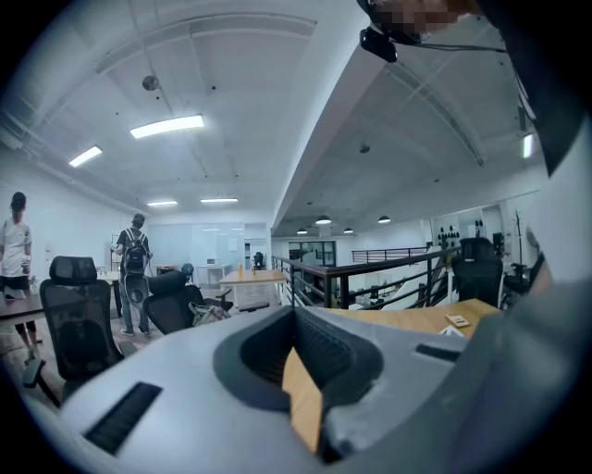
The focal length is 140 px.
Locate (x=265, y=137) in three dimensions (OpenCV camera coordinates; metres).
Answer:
(-0.653, -2.157, 2.634)

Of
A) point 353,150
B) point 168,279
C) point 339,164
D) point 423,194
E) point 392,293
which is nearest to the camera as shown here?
point 168,279

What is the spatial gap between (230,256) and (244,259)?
20.17 inches

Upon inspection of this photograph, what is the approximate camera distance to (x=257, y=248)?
577.3cm

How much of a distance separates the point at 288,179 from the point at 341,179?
298.0 centimetres

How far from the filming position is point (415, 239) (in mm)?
5311

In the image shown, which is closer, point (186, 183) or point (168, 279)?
point (168, 279)

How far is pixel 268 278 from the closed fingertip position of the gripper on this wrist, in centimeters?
206.9

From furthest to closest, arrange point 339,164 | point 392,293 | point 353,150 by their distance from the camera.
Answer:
point 392,293, point 339,164, point 353,150

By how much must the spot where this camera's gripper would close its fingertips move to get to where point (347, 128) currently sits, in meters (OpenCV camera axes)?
(1.038, -2.259, 2.220)

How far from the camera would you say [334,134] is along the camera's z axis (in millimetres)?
1047

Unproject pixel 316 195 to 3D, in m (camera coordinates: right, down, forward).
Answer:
(0.867, -1.689, 5.633)

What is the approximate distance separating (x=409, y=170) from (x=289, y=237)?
5653 millimetres

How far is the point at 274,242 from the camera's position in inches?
274.68

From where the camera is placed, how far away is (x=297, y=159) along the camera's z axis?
1.54m

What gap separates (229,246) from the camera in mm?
4784

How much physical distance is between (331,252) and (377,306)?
18.633 ft

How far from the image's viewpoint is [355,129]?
2332 mm

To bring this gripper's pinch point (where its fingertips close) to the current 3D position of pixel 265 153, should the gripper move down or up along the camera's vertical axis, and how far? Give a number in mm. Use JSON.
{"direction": "up", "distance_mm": 2146}

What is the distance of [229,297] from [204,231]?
8.337ft

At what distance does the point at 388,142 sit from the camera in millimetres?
2577

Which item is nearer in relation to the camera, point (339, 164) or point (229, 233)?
point (339, 164)

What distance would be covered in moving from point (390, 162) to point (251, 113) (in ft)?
12.53

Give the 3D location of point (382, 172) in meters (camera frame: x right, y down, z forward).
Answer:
(2.816, -2.077, 3.889)

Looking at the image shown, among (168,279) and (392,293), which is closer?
(168,279)

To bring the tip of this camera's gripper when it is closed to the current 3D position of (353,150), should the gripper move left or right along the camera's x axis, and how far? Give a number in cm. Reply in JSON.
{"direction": "right", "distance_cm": 142.8}

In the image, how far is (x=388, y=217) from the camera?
225.61 inches
